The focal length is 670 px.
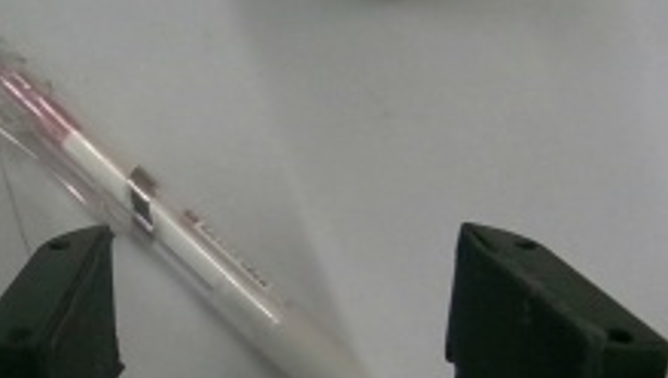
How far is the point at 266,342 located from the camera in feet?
0.47

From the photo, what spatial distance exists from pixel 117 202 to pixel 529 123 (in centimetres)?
10.0

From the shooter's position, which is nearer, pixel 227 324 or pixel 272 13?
pixel 227 324

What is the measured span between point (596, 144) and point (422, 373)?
2.83 inches

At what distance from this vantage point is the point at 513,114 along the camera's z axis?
6.73 inches

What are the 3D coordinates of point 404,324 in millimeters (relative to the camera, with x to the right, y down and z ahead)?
(15, 30, 151)

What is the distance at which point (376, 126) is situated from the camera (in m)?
0.16

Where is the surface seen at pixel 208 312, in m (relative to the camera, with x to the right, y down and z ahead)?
(-0.027, 0.027, 0.140)

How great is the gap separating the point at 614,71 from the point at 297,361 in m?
0.11

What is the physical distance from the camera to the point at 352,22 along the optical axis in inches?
6.55

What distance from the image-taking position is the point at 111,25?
0.15 metres

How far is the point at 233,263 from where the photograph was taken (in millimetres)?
144

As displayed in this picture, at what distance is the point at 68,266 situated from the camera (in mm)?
82

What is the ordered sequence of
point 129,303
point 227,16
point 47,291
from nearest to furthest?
point 47,291 < point 129,303 < point 227,16

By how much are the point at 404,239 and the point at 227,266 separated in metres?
0.04

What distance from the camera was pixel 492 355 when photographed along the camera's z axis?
93 mm

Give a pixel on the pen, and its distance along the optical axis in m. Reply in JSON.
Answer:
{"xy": [190, 251], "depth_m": 0.142}

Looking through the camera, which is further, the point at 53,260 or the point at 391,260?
the point at 391,260
